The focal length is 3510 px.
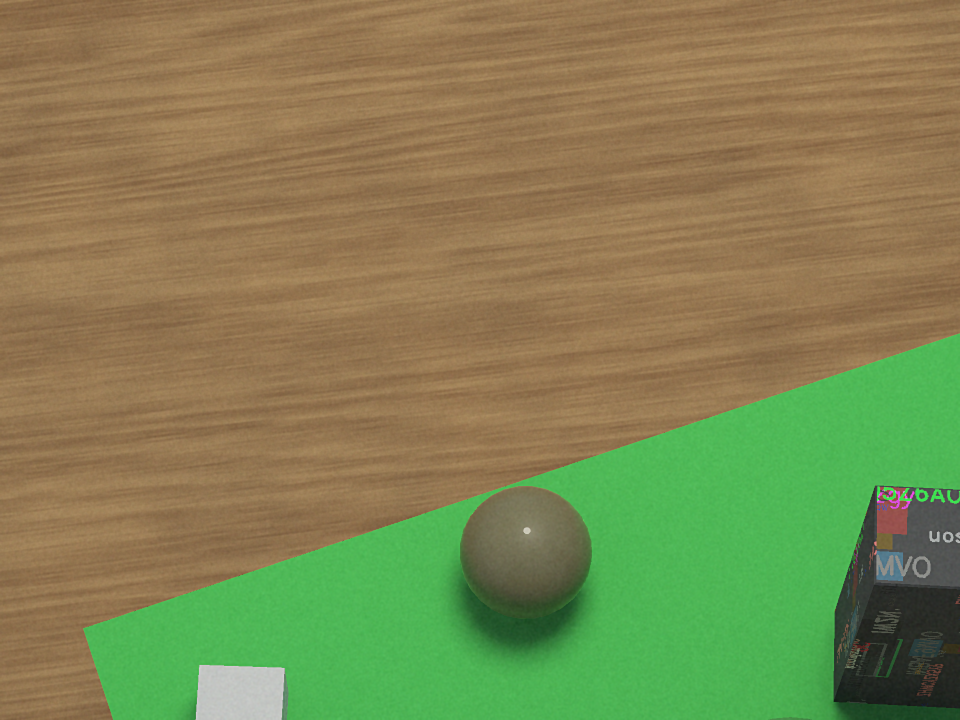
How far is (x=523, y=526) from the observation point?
1.48 metres

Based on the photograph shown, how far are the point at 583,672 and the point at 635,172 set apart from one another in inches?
9.40

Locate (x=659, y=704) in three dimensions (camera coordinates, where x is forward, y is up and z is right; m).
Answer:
(1.507, -0.148, 0.077)

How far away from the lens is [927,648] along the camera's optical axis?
1.43m

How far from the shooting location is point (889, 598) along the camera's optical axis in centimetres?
137.2

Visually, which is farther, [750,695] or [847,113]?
[847,113]

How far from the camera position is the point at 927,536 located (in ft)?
4.47

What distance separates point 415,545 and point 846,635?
0.648 ft

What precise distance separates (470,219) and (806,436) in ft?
0.60

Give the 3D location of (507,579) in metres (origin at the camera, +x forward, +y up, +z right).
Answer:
(1.477, -0.092, 0.012)

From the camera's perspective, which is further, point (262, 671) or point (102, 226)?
point (102, 226)

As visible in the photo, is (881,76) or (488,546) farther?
(881,76)

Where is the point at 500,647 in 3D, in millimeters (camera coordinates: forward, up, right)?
(1516, -124, 9)

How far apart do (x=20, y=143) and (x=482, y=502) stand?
28.5cm

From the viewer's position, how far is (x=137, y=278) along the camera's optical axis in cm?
158.0

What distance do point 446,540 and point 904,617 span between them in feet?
0.76

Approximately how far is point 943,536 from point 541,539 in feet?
0.62

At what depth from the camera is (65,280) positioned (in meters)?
1.58

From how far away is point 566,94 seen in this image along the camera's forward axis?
1.61 m

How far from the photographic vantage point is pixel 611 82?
1.62 meters

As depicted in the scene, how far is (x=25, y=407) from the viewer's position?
5.107 feet
